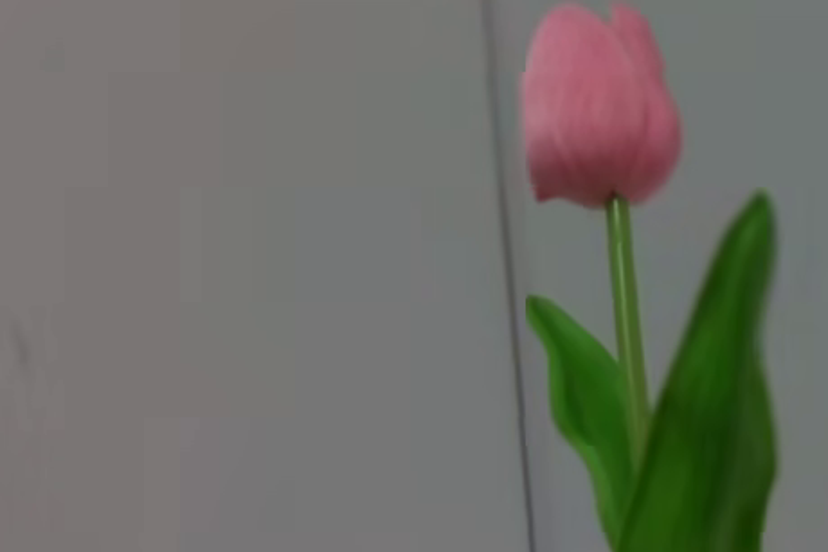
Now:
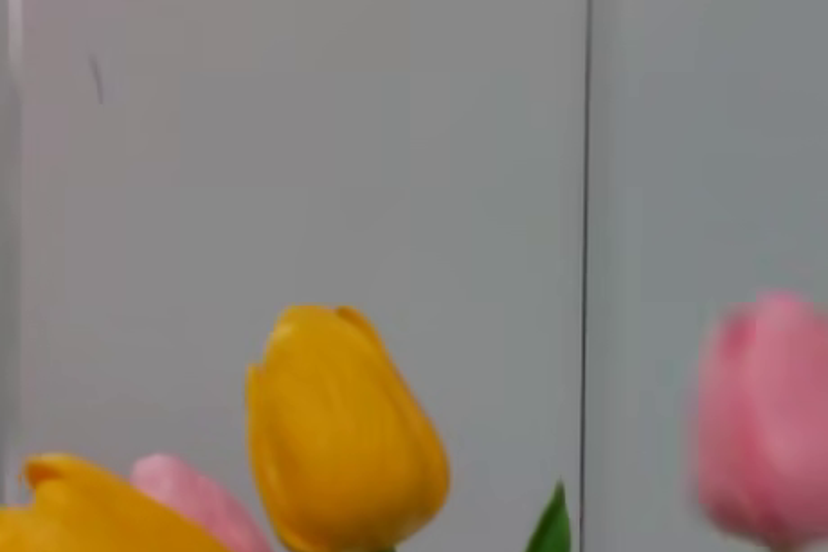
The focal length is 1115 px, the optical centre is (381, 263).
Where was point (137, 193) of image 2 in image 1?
[67, 449]
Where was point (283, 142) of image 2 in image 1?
[210, 380]
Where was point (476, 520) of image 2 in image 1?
out of view
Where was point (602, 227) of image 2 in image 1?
[535, 420]
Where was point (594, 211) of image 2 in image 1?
[527, 403]
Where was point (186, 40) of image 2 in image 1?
[106, 294]
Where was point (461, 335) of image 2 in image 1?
[404, 545]
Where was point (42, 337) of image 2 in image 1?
out of view
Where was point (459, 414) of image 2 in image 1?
out of view
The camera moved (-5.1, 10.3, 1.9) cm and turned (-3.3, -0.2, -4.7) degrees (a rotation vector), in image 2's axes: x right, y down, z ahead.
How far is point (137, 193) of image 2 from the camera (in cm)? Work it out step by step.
Same point in image 1: (67, 449)
Lens distortion: small
Corrected for the turn = (67, 449) rotated by (3.3, 0.2, 4.7) degrees = (62, 358)
Disparity in y = 358 - 193 = 165 px
Pixels from centre = 358 - 263 = 95 px
Depth = (focal length · move down - pixels from centre · move ahead) / disparity = (1115 · 10.3 - 95 · 1.9) / 165 = (11484.5 - 180.5) / 165 = 11304 / 165 = 68.5 cm
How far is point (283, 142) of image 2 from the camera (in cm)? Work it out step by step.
Same point in image 1: (210, 380)
Lens distortion: small
Corrected for the turn = (210, 380) rotated by (3.3, 0.2, 4.7) degrees = (208, 301)
Disparity in y = 301 - 142 = 159 px
Pixels from centre = 301 - 263 = 38 px
Depth = (focal length · move down - pixels from centre · move ahead) / disparity = (1115 · 10.3 - 38 · 1.9) / 159 = (11484.5 - 72.2) / 159 = 11412.3 / 159 = 71.8 cm
